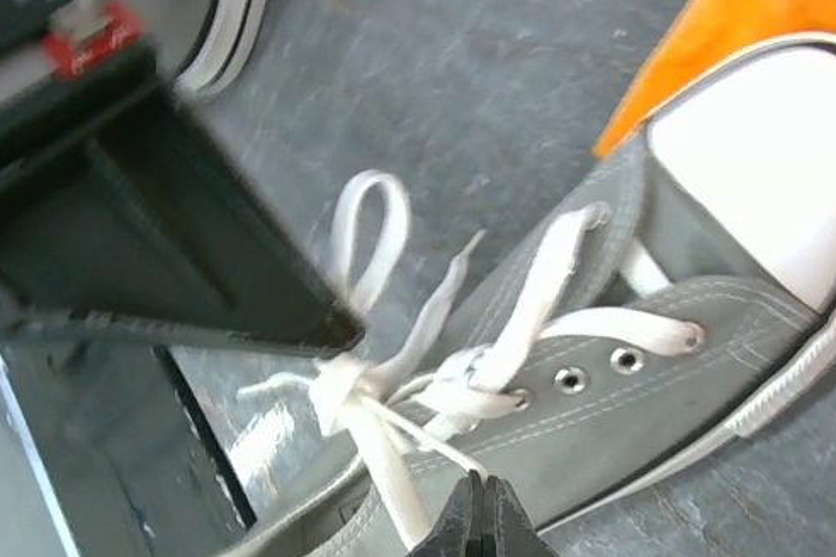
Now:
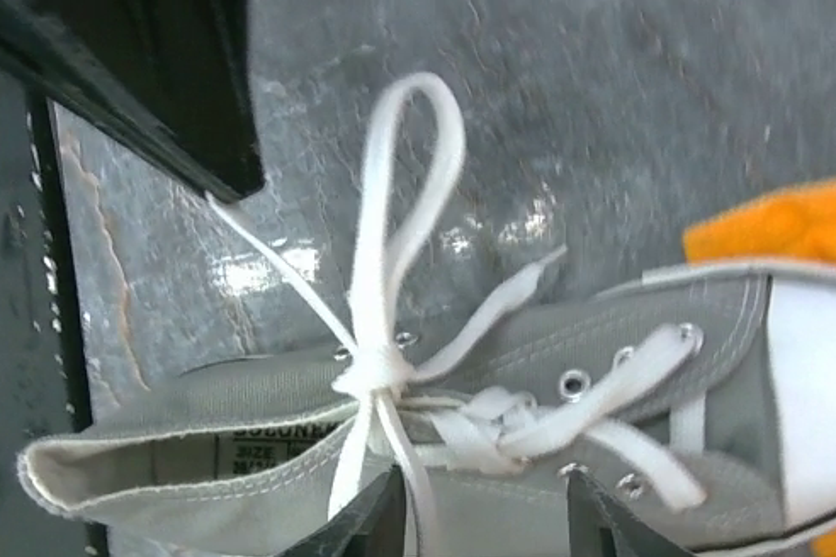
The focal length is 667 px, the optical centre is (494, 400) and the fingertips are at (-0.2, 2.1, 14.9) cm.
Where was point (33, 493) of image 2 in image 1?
out of view
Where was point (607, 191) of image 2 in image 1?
[529, 169]
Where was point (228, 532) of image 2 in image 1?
out of view
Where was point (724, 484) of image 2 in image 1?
[703, 304]
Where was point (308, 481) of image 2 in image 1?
[384, 509]
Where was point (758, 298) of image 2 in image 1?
[636, 140]
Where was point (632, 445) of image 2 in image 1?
[597, 324]
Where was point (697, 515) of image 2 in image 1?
[712, 351]
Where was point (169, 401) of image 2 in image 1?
[277, 507]
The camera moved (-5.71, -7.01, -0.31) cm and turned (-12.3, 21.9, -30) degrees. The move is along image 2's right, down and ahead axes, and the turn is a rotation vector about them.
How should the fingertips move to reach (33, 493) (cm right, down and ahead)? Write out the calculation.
Match in image 1: out of view, so can't triangulate
Depth by eye ≈ 16.2 cm
Right of the camera ≈ -11.4 cm
Down from the camera ≈ 2.3 cm
From the fingertips = (right, down, depth) − fingertips = (-11.4, 2.3, 16.2) − (-0.2, 2.1, 14.9) = (-11.2, 0.2, 1.3) cm
Would the fingertips close on that exact spot? no
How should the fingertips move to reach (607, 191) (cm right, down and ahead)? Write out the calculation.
Match in image 1: (529, 169)
Lens distortion: small
Corrected for the turn = (529, 169) rotated by (12.3, -21.9, 30) degrees = (437, -21)
Shift in y = -21 − 191 = -212 px
Pixels from centre = -21 − 400 = -421 px
Depth = (focal length × move down − pixels from centre × move ahead) / shift = (667 × (-7.01) − (-421) × (-0.31)) / (-212) = (-4675.67 − 130.51) / (-212) = -4806.18 / (-212) = 22.7 cm
Right of the camera = (x − centre x) × depth / focal length = (607 − 494) × 22.7 / 667 = 3.8 cm
Down from the camera = (y − centre y) × depth / focal length = (191 − 400) × 22.7 / 667 = -7.1 cm
From the fingertips = (right, down, depth) − fingertips = (3.8, -7.1, 22.7) − (-0.2, 2.1, 14.9) = (4.0, -9.2, 7.8) cm
Would the fingertips close on that exact spot? no
